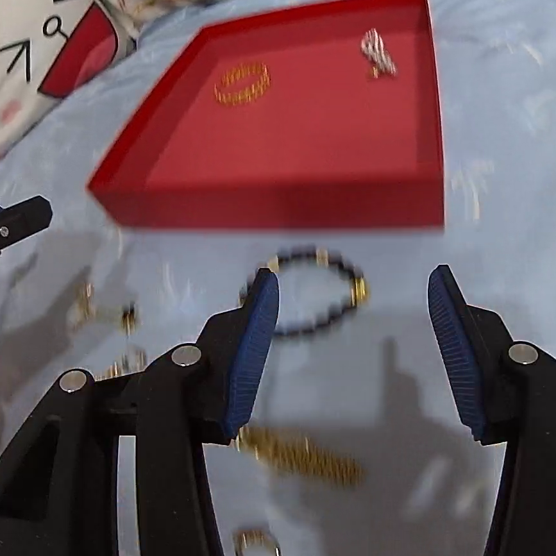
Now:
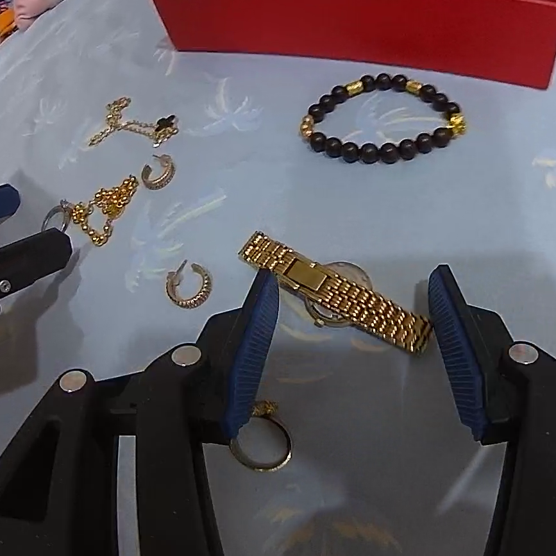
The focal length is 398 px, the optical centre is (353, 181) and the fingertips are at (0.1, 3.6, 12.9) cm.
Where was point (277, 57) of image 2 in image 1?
[206, 234]
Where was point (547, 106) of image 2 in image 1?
[445, 251]
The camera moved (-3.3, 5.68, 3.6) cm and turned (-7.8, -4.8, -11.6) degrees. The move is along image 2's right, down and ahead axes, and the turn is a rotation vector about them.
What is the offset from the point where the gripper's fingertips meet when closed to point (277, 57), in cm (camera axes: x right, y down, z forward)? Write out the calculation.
Match in image 1: (206, 234)
Lens distortion: too large to triangulate
Depth ~ 22.5 cm
Right of the camera ~ -4.5 cm
Down from the camera ~ -7.4 cm
From the fingertips = (right, down, depth) - fingertips = (-4.5, -7.4, 22.5) - (0.1, 3.6, 12.9) = (-4.6, -11.0, 9.6) cm
Between the fingers? no
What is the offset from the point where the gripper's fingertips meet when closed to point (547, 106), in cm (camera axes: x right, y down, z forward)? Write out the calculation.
Match in image 1: (445, 251)
Lens distortion: too large to triangulate
Depth ~ 17.7 cm
Right of the camera ~ 9.6 cm
Down from the camera ~ -3.7 cm
From the fingertips = (right, down, depth) - fingertips = (9.6, -3.7, 17.7) - (0.1, 3.6, 12.9) = (9.5, -7.3, 4.8) cm
Between the fingers? no
